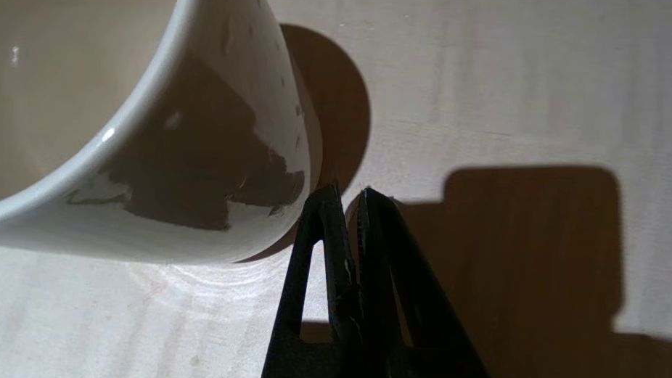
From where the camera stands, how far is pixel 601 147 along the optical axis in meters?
0.135

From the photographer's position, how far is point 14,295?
15.8cm

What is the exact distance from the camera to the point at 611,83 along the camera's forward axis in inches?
5.34

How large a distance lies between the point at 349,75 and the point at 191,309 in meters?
0.091

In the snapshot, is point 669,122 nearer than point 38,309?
Yes

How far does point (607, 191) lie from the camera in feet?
0.441

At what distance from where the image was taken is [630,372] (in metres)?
0.129

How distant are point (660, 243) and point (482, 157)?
0.176ft

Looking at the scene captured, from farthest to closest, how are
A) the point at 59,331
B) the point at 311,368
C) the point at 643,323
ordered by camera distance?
the point at 59,331 → the point at 643,323 → the point at 311,368

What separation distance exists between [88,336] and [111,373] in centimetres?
1.5

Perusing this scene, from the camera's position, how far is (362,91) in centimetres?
15.2

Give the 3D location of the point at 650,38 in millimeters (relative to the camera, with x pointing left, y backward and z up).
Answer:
(-88, -135, 42)

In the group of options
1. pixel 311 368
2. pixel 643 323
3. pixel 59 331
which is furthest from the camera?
pixel 59 331

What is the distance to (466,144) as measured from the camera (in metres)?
0.143

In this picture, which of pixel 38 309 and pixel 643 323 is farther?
pixel 38 309

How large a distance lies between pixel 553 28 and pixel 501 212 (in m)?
0.056

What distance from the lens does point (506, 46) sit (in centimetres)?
14.3

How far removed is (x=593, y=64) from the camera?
0.450 feet

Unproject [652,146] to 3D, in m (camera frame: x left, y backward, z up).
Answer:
(-0.088, -0.132, 0.012)

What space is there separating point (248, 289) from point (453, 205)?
0.068m

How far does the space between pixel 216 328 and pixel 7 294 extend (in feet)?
0.271

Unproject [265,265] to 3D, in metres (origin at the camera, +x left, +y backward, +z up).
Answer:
(0.022, -0.144, -0.024)
